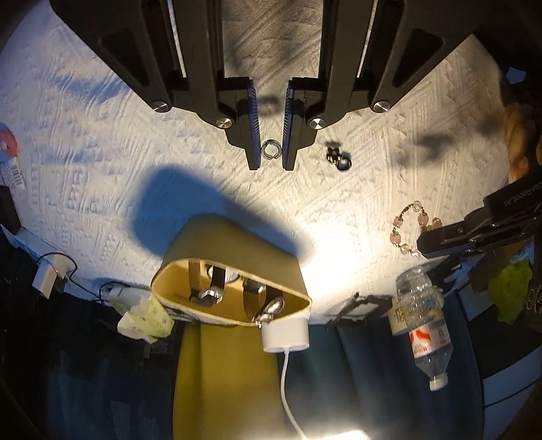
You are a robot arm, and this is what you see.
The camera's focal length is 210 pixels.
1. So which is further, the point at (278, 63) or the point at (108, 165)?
point at (108, 165)
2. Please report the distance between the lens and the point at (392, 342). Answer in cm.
42.4
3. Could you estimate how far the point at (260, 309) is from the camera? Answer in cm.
20.0
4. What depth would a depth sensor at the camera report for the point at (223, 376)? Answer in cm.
31.5
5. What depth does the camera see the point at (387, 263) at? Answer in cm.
27.2
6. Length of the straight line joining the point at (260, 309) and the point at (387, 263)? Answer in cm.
20.1
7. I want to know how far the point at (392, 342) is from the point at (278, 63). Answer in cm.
63.7
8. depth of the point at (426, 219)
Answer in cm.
13.3
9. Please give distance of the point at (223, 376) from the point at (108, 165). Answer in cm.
40.7
